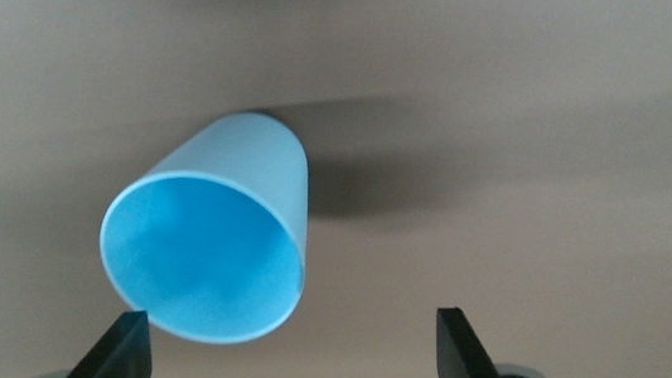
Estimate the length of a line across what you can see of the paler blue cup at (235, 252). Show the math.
Actual size ~ 7.4 cm
Opposite edges: (165, 159), (285, 319)
Apparent size = sqrt((285 - 165)**2 + (319 - 159)**2) = 200 px
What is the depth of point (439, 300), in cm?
27.8
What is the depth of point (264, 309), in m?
0.194
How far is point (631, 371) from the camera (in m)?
0.285
